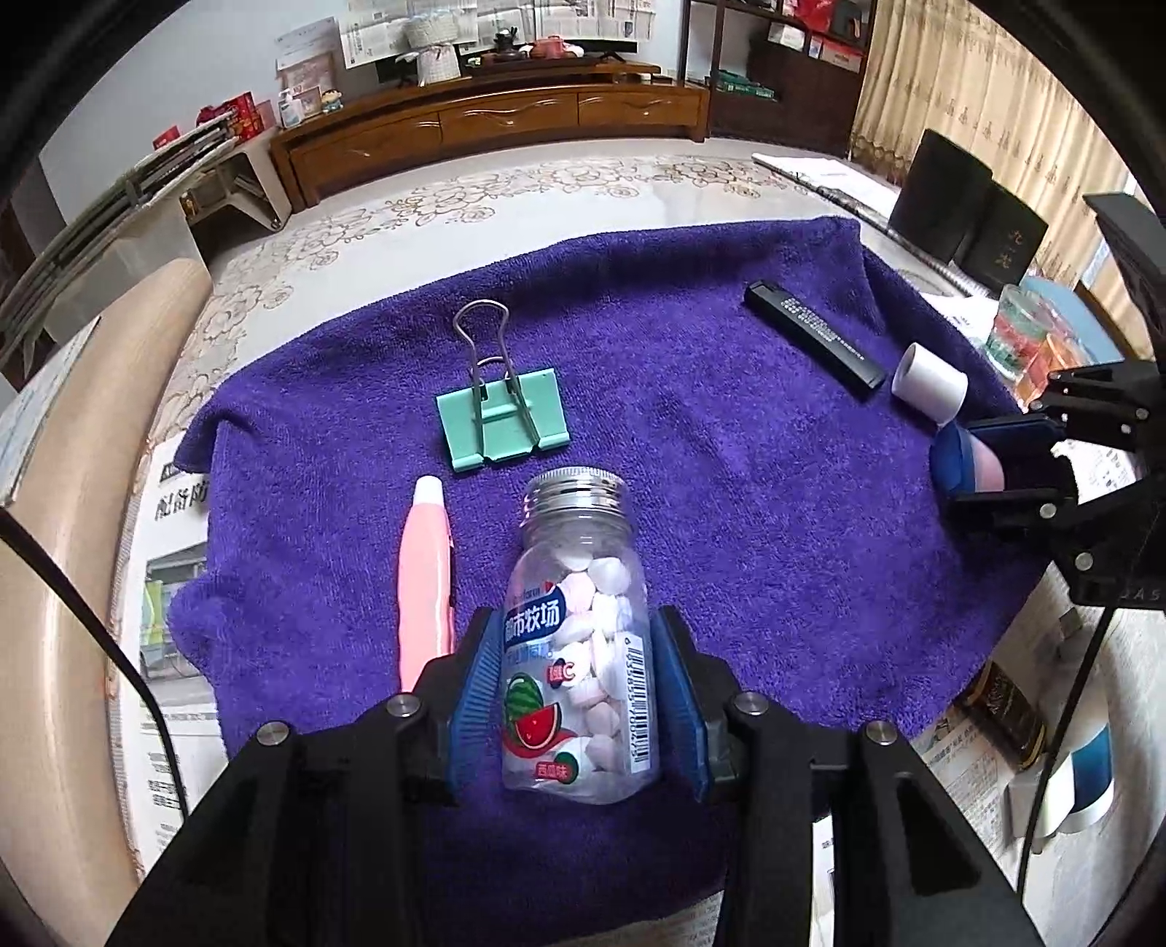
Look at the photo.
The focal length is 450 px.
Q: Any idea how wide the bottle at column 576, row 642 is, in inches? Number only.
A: 1.3
